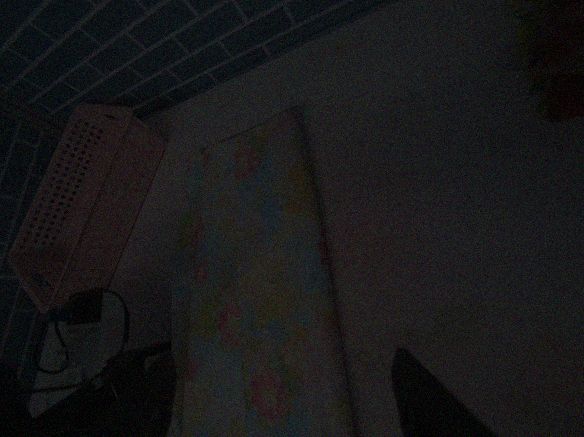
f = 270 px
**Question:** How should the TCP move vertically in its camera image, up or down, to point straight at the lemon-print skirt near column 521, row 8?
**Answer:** Up

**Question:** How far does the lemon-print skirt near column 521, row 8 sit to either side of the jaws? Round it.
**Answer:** 0.25 meters right

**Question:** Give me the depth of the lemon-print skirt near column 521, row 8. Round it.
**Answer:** Around 0.27 meters

